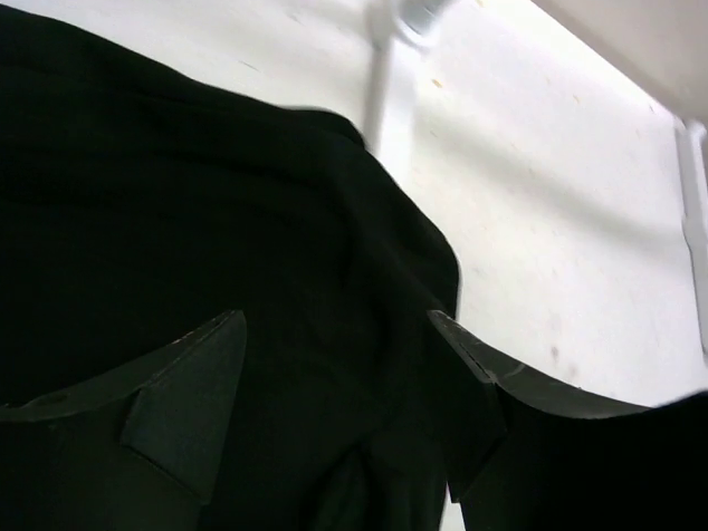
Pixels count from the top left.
What distance is point (15, 37) from the camera at?
=> 18.3 cm
How far apart, point to point, are point (567, 314) and point (111, 331)?
=> 40.2 cm
In the actual world, point (423, 507) is how far from point (403, 481)?
=> 2.4 cm
What is the distance between the camera and point (567, 314)?
=> 43.0 cm
Check whether the distance from the camera to point (155, 103) exceeds 8.2 cm.
=> Yes
How much is the distance from point (155, 103) to point (541, 98)?
=> 43.9 cm
How far does point (403, 481) lie from the point of view of this shot?
=> 23.0 cm
What depth would a depth sensor at the camera report for point (111, 331)?
=> 18.1 cm
